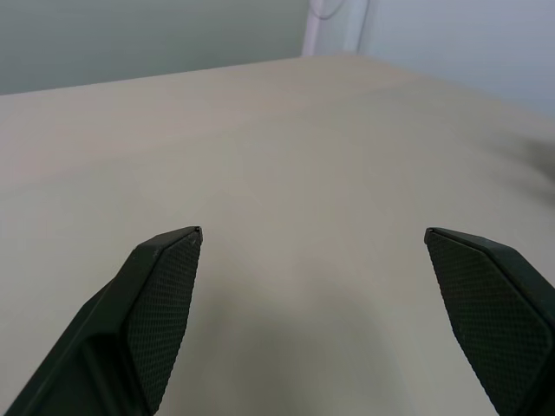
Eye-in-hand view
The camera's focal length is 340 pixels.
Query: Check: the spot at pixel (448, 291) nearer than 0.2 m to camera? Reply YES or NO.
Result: YES
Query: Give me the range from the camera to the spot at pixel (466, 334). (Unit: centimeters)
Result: 8.1 cm
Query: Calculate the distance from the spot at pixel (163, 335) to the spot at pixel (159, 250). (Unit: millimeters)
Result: 18 mm
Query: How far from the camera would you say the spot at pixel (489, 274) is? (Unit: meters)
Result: 0.073 m
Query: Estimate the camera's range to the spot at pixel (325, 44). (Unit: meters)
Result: 0.838 m
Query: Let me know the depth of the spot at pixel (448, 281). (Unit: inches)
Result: 3.6 in
